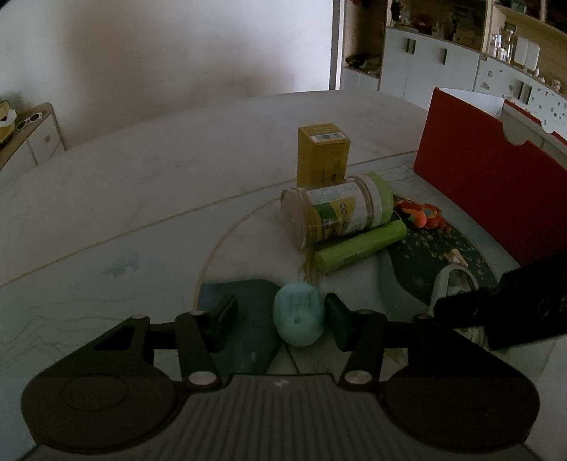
camera range to the surface at [106, 392] (centimeters) ... 4.6
the surface at [256, 79] distance to camera (centimeters) ... 102.9
the surface at [430, 421] distance from lens (centimeters) ... 3.6
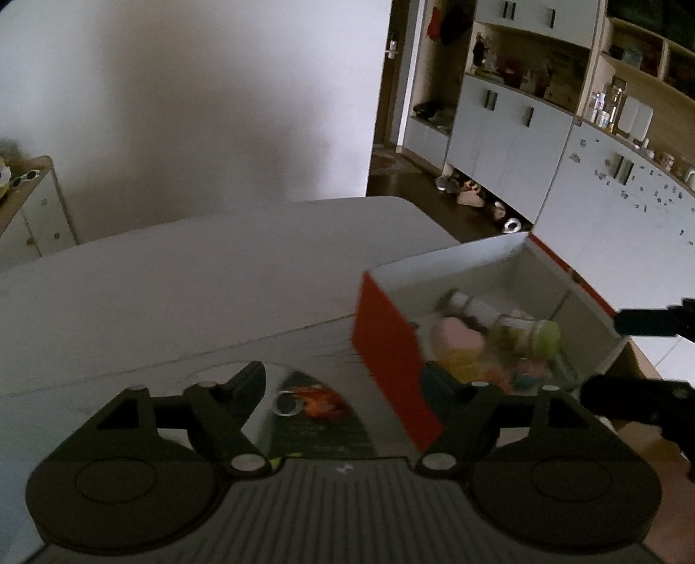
camera range to the surface at [487, 174] (centimeters) ... 212.5
the surface at [380, 112] distance to camera (centimeters) ... 280.0
the surface at [391, 91] distance from lens (centimeters) ... 267.0
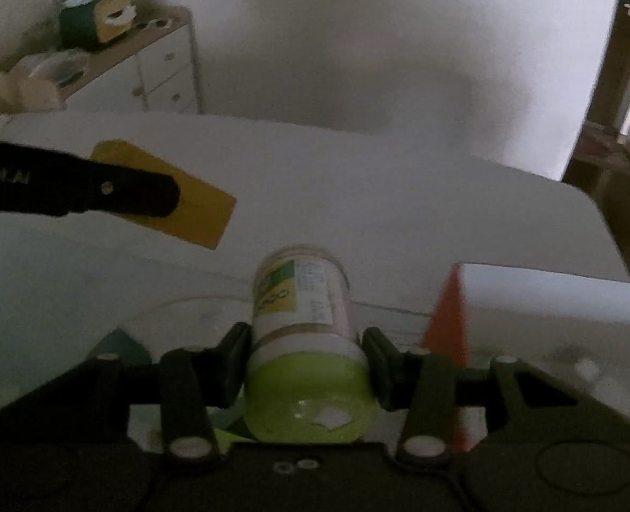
camera range to the surface at [139, 25] (centimeters) ... 95.4
the surface at [439, 145] distance to camera (centimeters) ... 121.5
the surface at [325, 205] distance from lens (centimeters) ... 44.7
